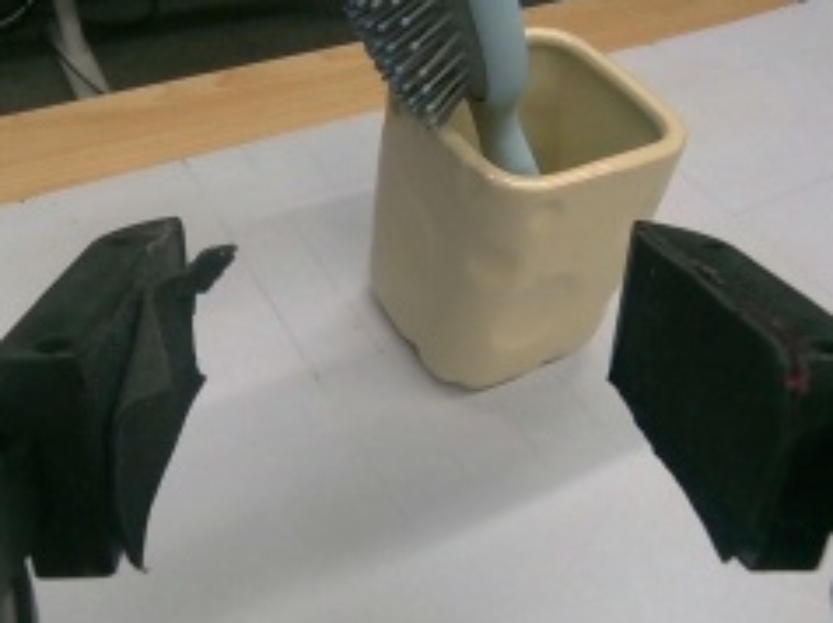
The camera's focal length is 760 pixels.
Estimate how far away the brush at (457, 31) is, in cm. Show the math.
Physical size: about 4.4 cm
Edges: (367, 53), (520, 16)
Size in the image = sqrt((520 - 367)^2 + (53 - 16)^2) = 157 px
Distance from the camera = focal length * physical size / size in the image = 760 * 4.4 / 157 = 21.3 cm
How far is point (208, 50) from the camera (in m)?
1.71
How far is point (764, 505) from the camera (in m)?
0.08
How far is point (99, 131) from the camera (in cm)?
42.5
